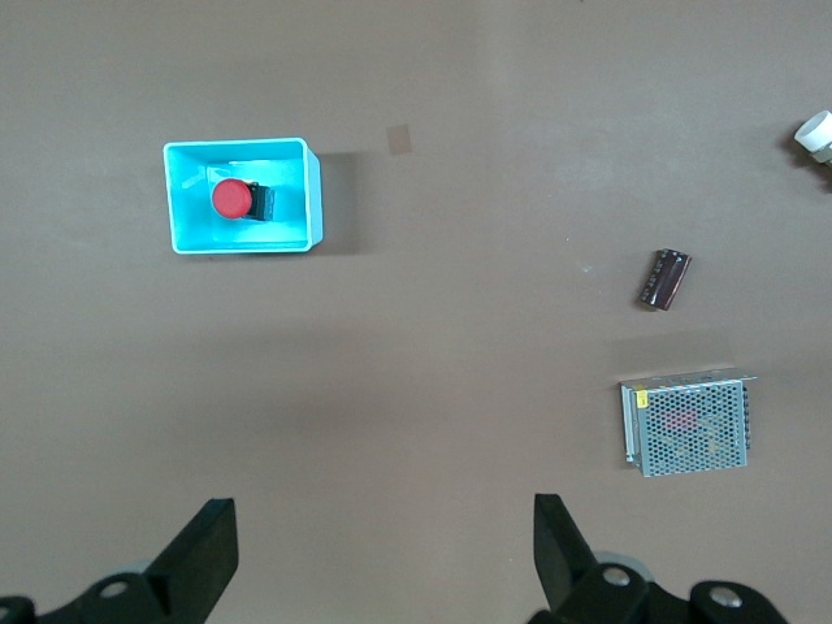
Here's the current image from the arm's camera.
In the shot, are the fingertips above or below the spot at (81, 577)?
Above.
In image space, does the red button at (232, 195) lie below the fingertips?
No.
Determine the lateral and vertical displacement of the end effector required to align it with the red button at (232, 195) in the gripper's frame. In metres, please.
0.170 metres to the left / 0.151 metres up.
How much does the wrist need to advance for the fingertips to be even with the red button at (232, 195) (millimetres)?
Approximately 331 millimetres.
